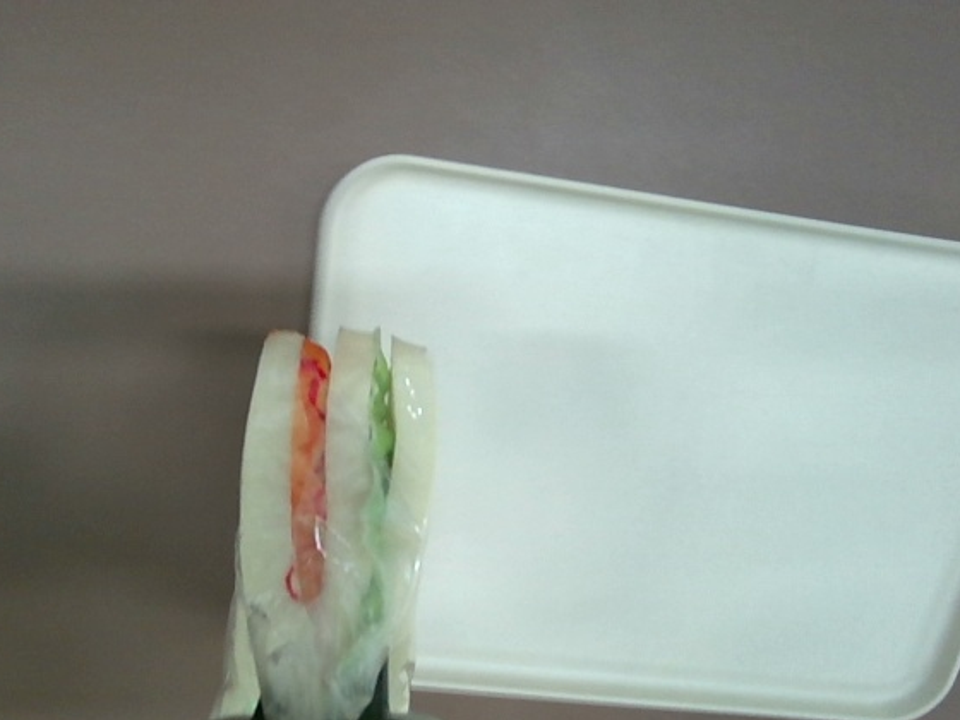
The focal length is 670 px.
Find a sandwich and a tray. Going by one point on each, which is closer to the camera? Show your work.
Sandwich: at (333, 516), depth ≈ 15.4 cm
Tray: at (690, 446), depth ≈ 34.0 cm
Compare the depths: 15.4 < 34.0
Closer: sandwich
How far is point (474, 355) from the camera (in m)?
0.32
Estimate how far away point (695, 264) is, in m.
0.32
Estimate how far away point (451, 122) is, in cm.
29.4
